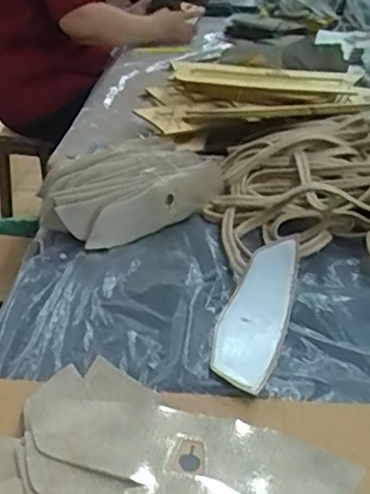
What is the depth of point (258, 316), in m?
0.45
